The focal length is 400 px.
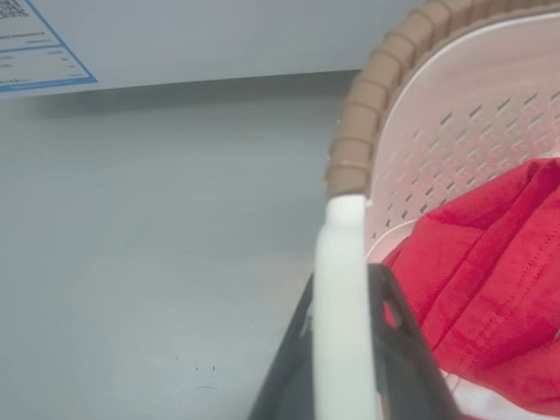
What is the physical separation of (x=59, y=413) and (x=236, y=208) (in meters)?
0.17

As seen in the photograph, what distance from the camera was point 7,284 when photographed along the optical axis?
29.4cm

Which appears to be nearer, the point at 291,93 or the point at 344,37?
the point at 344,37

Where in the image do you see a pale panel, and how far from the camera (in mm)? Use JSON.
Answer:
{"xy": [203, 7], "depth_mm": 230}

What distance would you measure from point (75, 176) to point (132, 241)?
6.4cm

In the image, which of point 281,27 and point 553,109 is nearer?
point 553,109

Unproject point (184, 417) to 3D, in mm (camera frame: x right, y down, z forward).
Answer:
(-61, 132, 259)

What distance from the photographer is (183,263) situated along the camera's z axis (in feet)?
0.95

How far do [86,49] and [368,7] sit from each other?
16.4cm

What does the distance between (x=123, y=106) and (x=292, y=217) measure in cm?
15.0

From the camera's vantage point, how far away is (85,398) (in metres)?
0.27

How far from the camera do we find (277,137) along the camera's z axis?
12.35 inches

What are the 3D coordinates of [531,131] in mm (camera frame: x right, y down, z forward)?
(105, -34, 156)

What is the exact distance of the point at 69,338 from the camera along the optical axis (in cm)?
27.9

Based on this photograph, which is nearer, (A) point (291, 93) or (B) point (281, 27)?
(B) point (281, 27)

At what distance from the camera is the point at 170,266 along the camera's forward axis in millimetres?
290

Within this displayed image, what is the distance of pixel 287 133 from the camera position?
0.31 meters

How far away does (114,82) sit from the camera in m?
0.29
